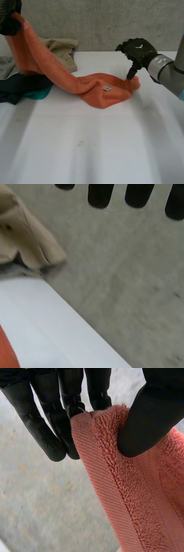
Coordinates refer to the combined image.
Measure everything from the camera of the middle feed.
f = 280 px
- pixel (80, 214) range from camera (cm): 64
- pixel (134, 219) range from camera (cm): 58
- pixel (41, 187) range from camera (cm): 70
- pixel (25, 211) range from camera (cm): 59
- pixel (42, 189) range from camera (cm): 70
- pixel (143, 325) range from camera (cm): 56
